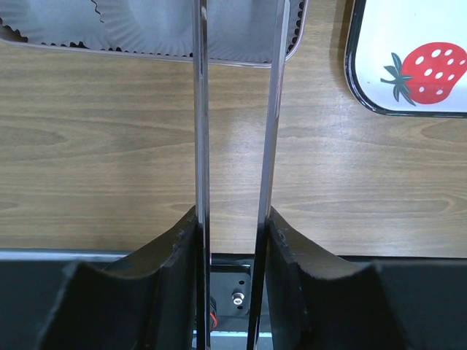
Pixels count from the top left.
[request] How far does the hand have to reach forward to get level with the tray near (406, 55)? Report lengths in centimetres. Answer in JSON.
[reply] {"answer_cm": 12.5}
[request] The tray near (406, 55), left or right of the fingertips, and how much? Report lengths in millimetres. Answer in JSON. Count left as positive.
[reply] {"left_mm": -131}
